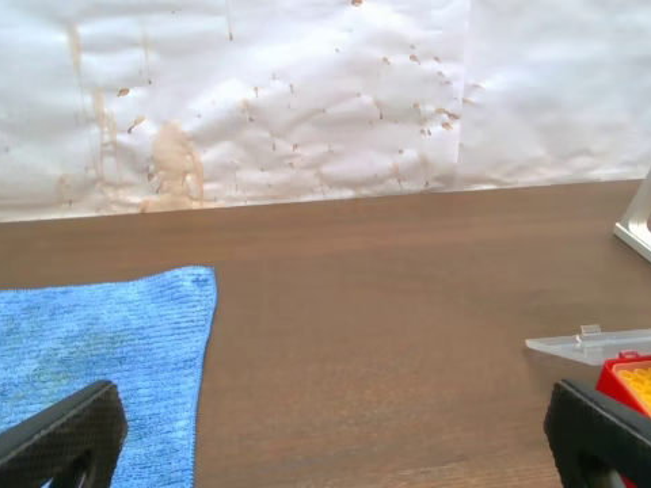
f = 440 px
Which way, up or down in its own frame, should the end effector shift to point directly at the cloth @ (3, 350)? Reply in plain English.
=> In the end effector's frame, the vertical direction toward the cloth @ (3, 350) is down.
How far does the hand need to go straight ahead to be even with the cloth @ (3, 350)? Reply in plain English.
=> Around 195 millimeters forward.
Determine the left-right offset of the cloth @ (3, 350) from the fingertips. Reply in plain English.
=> Roughly 279 millimeters to the left for the cloth @ (3, 350).
